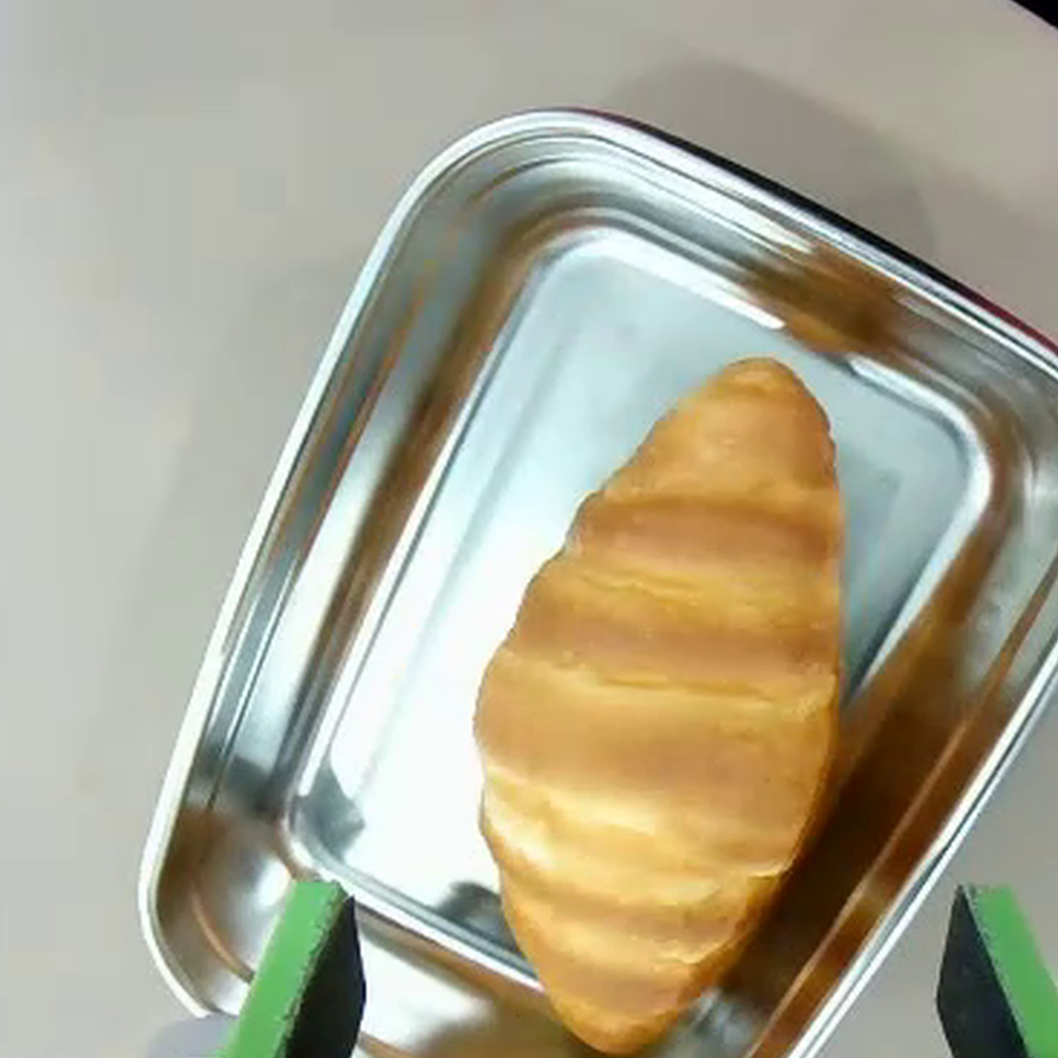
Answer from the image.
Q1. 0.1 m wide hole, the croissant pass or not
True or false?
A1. True.

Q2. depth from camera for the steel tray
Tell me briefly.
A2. The steel tray sits about 0.195 m away.

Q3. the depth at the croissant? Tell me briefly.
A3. I'd estimate 0.177 m.

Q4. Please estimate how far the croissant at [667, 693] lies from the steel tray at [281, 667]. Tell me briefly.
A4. Just about 0.077 m.

